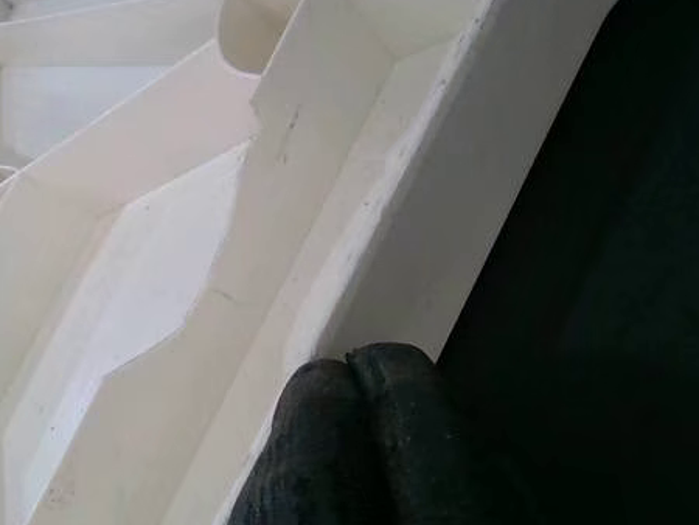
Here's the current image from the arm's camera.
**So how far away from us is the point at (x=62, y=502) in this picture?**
0.109 m.

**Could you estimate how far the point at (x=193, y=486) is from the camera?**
0.119 m.

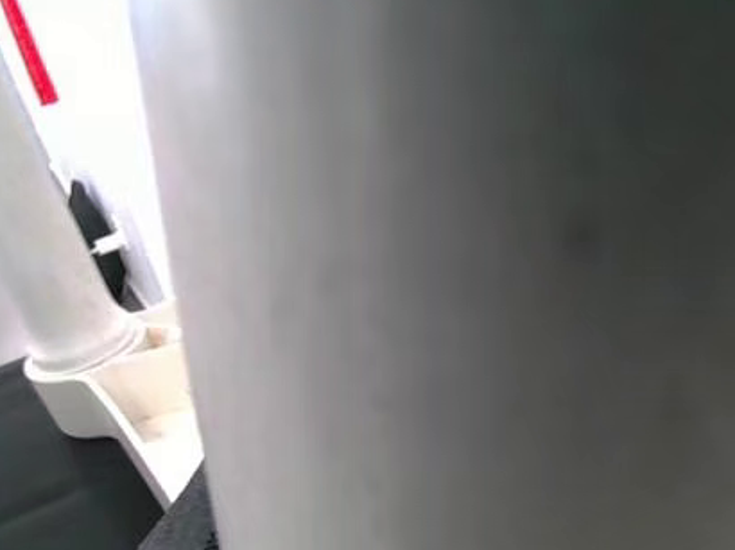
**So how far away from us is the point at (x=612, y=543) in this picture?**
0.052 m.

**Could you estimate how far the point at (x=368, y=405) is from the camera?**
0.053 m.

